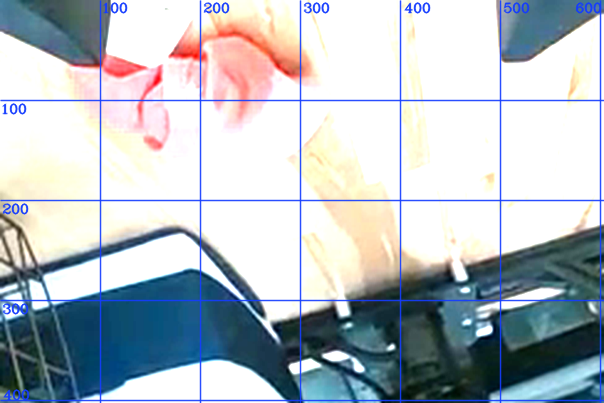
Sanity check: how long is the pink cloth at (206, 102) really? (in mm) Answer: close to 94 mm
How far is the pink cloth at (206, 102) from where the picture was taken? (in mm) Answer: Estimated at 339 mm.
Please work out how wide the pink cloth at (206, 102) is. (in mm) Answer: About 51 mm, judging by the image.
